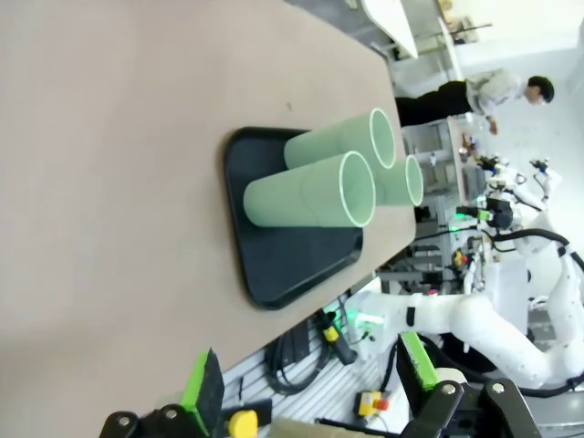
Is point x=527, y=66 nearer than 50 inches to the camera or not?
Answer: No
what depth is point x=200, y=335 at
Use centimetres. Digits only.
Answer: 38
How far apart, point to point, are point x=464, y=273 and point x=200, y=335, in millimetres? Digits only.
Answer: 2299
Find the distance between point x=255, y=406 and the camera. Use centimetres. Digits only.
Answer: 61
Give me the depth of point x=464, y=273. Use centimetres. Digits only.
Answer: 220
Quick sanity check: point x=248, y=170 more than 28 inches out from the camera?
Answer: No
